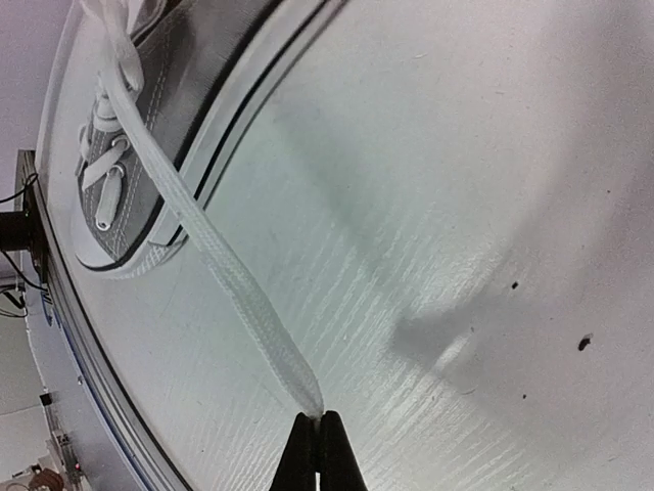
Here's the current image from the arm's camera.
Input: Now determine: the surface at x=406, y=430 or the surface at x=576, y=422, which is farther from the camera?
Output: surface at x=406, y=430
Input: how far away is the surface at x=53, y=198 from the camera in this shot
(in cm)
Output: 39.3
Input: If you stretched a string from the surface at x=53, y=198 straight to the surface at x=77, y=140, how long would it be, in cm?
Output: 14.1
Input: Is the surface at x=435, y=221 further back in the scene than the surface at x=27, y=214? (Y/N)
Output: N
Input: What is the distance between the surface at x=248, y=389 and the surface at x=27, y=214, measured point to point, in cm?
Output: 50.5
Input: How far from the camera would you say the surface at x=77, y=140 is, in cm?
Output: 31.3
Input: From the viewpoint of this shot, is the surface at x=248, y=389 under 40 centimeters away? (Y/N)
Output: Y
